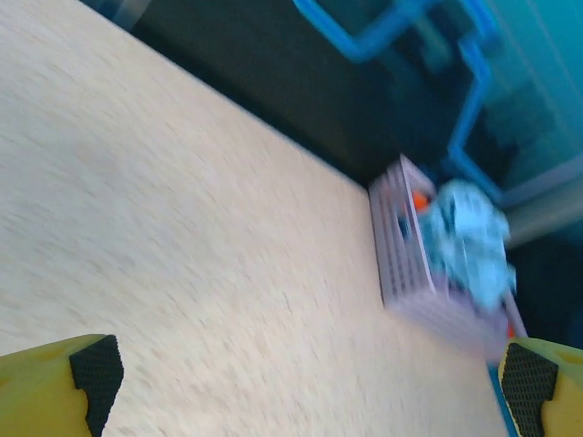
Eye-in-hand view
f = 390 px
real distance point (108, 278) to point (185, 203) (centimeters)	11
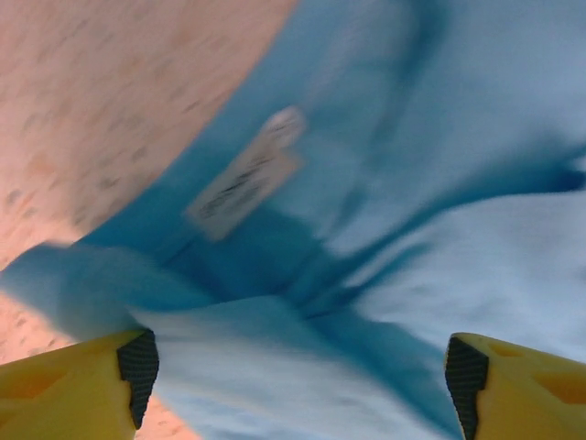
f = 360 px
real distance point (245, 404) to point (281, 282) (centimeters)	4
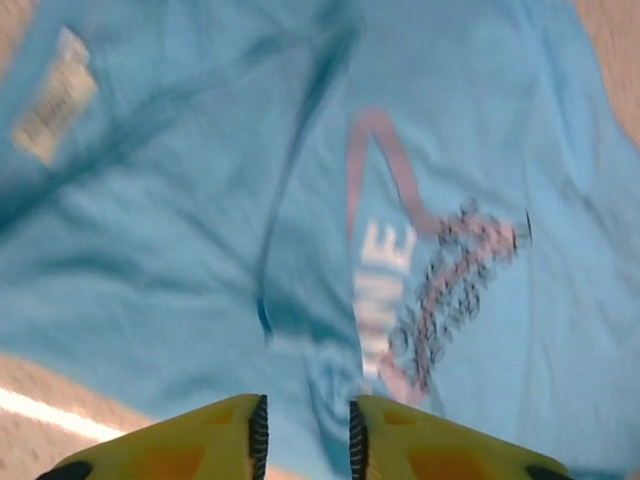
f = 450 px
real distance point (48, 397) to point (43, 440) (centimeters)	2
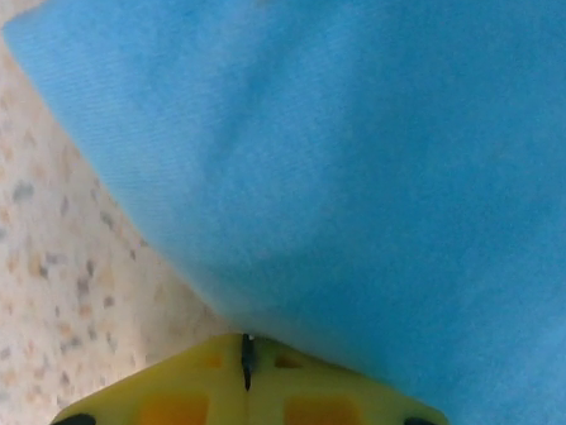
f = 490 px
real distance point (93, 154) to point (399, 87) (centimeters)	6
